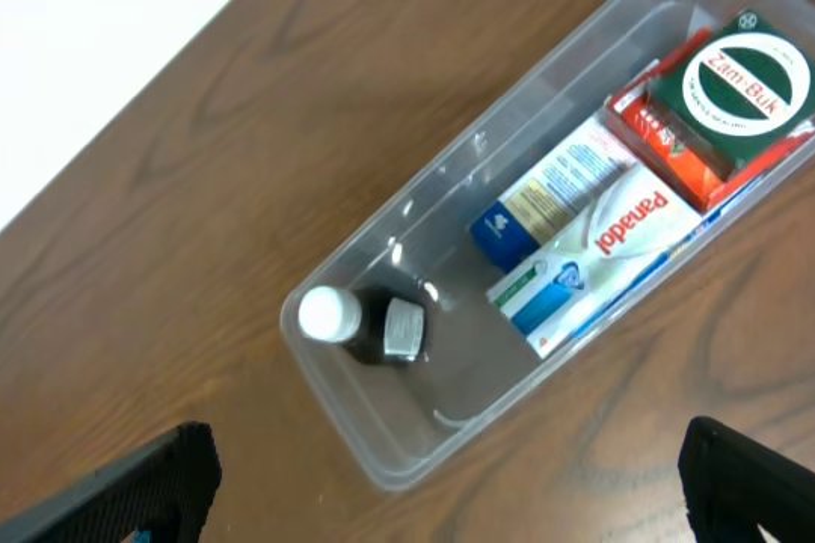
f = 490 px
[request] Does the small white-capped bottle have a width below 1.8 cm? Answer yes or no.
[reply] no
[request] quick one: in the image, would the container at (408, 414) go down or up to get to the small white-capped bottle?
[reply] up
